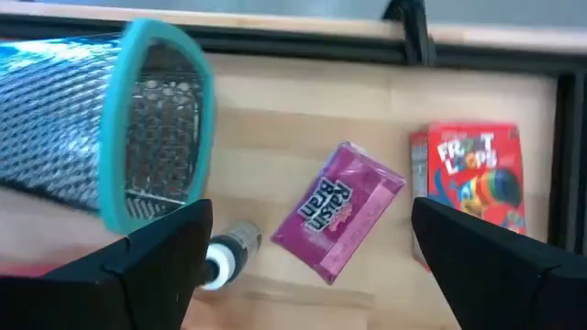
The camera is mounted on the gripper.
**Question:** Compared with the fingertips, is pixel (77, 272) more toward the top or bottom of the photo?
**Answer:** Bottom.

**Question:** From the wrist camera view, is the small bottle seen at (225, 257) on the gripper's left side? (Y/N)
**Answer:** Y.

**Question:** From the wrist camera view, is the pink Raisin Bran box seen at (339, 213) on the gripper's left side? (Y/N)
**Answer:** N.

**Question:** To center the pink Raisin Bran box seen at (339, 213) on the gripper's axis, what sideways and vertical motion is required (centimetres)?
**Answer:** right by 1.5 / down by 2.6

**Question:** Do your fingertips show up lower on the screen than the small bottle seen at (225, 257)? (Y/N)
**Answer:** N.

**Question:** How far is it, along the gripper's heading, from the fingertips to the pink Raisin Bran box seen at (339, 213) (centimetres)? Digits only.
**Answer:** 4.5

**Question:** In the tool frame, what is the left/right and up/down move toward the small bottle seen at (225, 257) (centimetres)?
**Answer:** left by 5.4 / down by 7.1

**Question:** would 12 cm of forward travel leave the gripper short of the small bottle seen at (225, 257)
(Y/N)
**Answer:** N.

